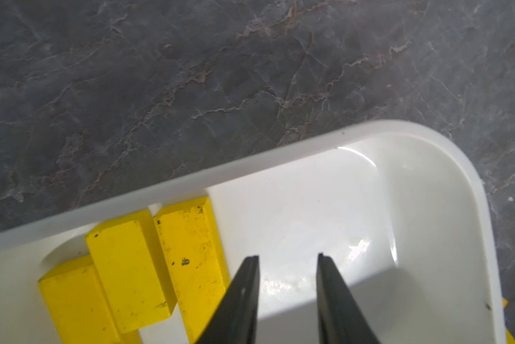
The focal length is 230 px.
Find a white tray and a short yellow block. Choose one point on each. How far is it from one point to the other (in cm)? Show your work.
White tray: pixel (371, 194), depth ~ 16.1 cm
Short yellow block: pixel (124, 244), depth ~ 13.1 cm
Offset across the image ~ 15.2 cm
Depth offset = 16.1 - 13.1 = 3.0 cm
Total distance = sqrt(offset across the image**2 + depth offset**2) = sqrt(15.2**2 + 3.0**2) = 15.5 cm
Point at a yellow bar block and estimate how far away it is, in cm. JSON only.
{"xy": [73, 293], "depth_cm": 13.0}
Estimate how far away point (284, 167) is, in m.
0.152
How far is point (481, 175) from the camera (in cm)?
17.5
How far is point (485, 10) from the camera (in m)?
0.162
